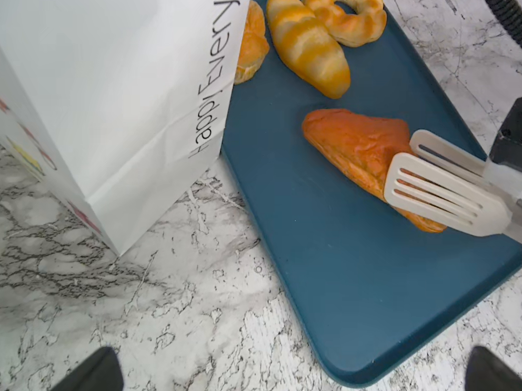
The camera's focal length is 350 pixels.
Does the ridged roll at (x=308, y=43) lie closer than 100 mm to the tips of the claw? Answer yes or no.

no

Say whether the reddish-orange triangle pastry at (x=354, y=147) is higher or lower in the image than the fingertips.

higher

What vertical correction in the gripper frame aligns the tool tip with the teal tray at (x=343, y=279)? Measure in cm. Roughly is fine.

13 down

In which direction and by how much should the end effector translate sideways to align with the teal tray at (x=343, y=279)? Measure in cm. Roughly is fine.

5 right

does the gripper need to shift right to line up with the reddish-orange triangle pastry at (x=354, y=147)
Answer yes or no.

yes

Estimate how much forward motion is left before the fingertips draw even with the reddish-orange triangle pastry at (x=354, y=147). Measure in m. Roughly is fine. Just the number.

0.22

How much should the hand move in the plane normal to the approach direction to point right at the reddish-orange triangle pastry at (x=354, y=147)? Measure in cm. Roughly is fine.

6 right, 4 down

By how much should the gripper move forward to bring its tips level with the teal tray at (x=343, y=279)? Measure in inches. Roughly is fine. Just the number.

7

